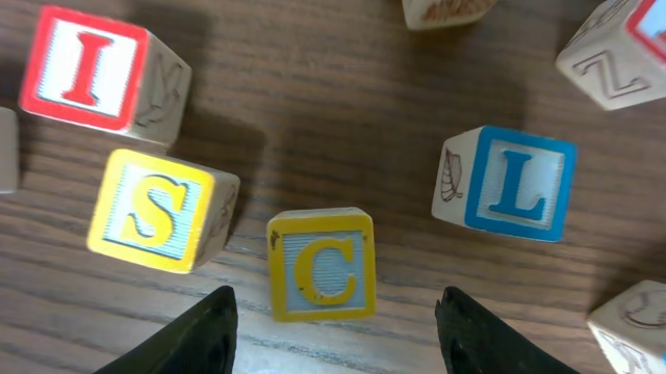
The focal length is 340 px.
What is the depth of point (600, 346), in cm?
12.9
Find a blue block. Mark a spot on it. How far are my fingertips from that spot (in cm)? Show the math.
Where the fingertips would meet: pixel (332, 306), depth: about 9.5 cm
Blue block: pixel (521, 182), depth: about 9.7 cm
Ahead = object depth - fingertip depth = 9.7 - 9.5 = 0.2 cm
Right of the fingertips: about 5.5 cm
Down from the fingertips: about -3.5 cm
Distance = sqrt(ahead^2 + right^2 + down^2) = sqrt(0.2^2 + 5.5^2 + (-3.5)^2) = 6.5 cm
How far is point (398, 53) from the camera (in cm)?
12.6
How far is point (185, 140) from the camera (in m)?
0.12
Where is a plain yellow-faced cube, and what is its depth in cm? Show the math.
Pixel: (319, 238)
Edges: (270, 267), (374, 262)
Size in pixels = sqrt((374 - 270)^2 + (267 - 262)^2) = 104 px
True size: about 2.9 cm
Depth = focal length * true size / size in pixels = 340 * 2.9 / 104 = 9.5 cm
